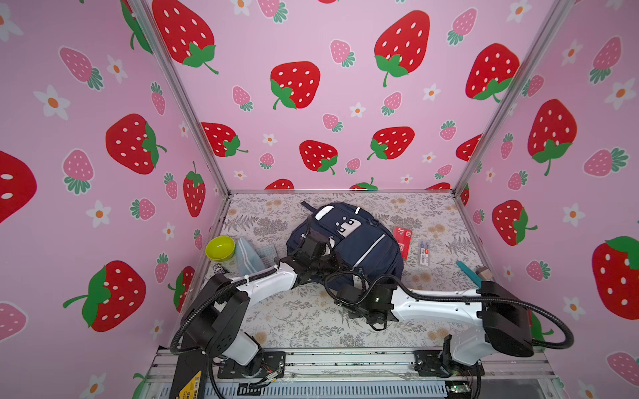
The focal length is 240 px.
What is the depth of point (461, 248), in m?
1.032
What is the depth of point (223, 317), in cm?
44.6
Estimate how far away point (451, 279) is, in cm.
94.2
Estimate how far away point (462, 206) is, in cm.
125.1
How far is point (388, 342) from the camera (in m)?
0.798
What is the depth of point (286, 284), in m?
0.614
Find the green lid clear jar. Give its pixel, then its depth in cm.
(226, 248), 97.8 cm
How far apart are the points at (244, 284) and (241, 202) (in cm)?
77.2
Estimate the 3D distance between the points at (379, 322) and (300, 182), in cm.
84.6
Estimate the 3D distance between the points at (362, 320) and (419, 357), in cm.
20.5
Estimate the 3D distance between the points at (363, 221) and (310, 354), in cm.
54.6
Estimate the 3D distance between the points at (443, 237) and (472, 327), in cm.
65.0
